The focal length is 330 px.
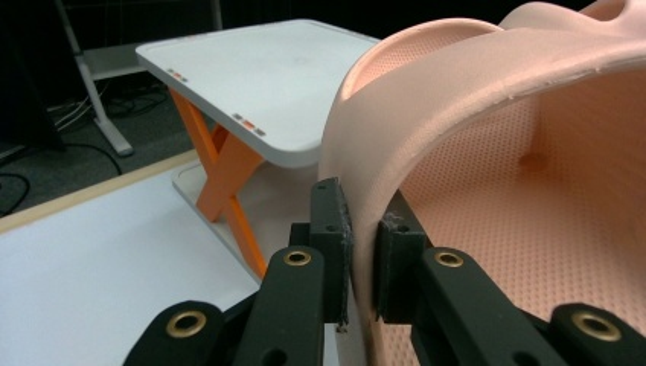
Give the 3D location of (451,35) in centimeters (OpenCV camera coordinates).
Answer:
(7.0, -7.8, 17.6)

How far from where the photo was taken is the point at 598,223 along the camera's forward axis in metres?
0.159

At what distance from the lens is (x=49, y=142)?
1.361 m

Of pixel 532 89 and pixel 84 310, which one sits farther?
pixel 84 310

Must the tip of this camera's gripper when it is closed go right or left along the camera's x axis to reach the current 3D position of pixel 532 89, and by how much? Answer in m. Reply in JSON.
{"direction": "right", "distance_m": 0.037}

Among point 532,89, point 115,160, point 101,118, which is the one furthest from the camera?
point 101,118

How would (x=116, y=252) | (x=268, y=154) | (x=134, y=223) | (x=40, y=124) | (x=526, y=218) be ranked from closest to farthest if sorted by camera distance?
(x=526, y=218) < (x=268, y=154) < (x=116, y=252) < (x=134, y=223) < (x=40, y=124)

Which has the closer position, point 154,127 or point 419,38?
point 419,38

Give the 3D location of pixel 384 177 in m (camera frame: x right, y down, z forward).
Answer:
(0.015, -0.001, 0.081)

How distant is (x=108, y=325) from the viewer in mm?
280

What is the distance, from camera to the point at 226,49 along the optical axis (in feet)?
1.117

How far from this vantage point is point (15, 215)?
1.306 feet

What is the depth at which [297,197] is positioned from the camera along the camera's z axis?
409mm

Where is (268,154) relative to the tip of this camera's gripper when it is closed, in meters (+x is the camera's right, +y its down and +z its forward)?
(-0.044, -0.024, 0.095)

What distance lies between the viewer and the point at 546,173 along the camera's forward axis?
0.592 feet

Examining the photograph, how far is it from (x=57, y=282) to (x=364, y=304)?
1.155 ft

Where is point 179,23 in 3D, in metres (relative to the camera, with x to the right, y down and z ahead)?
(-0.834, -0.929, 1.920)

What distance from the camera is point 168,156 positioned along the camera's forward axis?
5.300 ft

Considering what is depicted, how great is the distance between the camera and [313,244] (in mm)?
76

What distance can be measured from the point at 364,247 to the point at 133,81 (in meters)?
2.411

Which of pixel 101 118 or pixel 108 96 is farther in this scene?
pixel 108 96

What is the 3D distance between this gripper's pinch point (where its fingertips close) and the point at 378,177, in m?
0.032

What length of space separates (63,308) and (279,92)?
10.63 inches

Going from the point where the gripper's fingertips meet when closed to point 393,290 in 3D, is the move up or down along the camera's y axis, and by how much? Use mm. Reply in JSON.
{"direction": "down", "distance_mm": 19}

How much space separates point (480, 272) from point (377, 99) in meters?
0.057

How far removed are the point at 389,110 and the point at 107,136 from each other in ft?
6.343

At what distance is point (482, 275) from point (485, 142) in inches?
5.08
